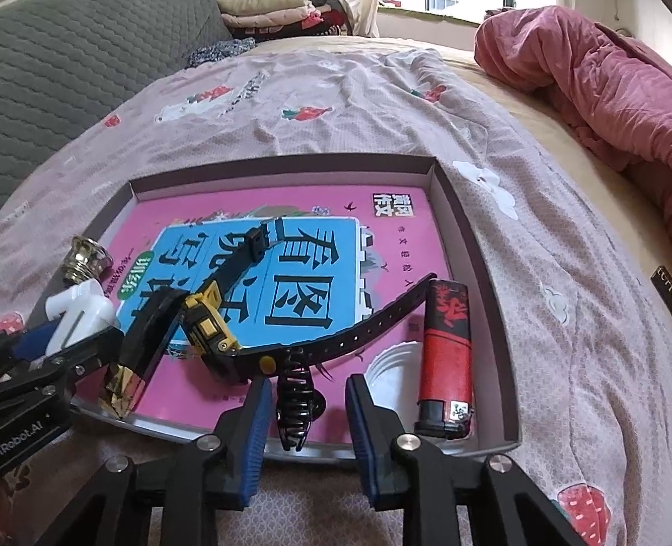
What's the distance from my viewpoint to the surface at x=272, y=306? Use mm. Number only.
179
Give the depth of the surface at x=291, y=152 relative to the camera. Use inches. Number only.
12.7
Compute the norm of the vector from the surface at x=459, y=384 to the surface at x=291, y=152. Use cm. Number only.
29.2
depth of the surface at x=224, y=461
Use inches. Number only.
2.6
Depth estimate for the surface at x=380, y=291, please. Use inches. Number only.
7.3
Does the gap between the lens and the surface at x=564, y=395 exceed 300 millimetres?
No.
